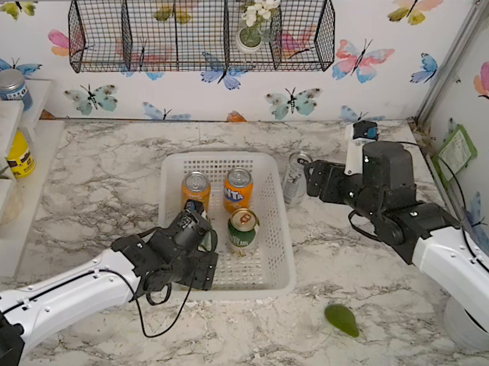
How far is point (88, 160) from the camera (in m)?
1.144
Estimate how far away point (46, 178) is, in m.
1.094
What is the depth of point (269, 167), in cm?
100.9
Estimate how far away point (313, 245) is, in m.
0.990
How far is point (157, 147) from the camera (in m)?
1.177
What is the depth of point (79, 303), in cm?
50.9
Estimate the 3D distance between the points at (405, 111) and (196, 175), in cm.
67.4
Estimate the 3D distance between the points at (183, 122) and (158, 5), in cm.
37.4
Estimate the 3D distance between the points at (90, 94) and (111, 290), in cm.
76.2
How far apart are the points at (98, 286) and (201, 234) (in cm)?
19.1
